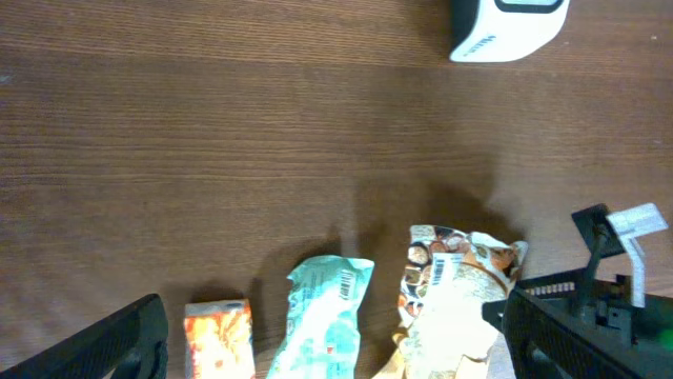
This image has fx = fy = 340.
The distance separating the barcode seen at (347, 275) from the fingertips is 0.20 meters.
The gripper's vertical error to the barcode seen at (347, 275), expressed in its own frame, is 0.12 meters down.
